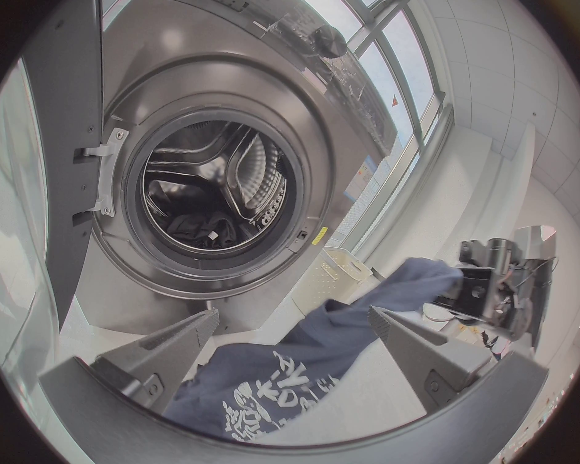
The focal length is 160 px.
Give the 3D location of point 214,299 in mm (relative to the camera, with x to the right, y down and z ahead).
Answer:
(-184, 164, 351)

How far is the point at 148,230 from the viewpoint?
237mm

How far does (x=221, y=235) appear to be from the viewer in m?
0.398

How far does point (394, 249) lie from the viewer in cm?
189.2

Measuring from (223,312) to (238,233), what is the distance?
22.8cm

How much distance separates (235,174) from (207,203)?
5.45 inches

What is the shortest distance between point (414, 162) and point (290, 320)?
7.659 ft

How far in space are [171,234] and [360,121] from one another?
0.517 meters

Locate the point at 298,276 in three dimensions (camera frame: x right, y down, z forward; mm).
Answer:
(27, 133, 471)

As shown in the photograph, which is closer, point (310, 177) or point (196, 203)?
point (310, 177)

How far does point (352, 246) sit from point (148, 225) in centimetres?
211.3

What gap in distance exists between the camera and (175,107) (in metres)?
0.141

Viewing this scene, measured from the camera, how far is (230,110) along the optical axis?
174 millimetres

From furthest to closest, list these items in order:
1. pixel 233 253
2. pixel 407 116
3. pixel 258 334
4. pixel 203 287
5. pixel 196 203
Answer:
pixel 407 116 > pixel 258 334 > pixel 196 203 > pixel 233 253 > pixel 203 287

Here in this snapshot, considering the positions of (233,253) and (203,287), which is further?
(233,253)

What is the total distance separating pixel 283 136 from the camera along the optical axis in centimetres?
22.9

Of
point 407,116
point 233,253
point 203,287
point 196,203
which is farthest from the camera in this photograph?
point 407,116

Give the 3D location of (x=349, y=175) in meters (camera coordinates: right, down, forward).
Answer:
(0.132, -0.127, 0.334)

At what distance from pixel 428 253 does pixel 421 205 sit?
0.631 metres

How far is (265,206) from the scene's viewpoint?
0.637 m

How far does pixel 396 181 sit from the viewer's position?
1.679m

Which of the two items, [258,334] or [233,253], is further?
[258,334]

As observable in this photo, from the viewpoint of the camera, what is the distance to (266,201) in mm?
632
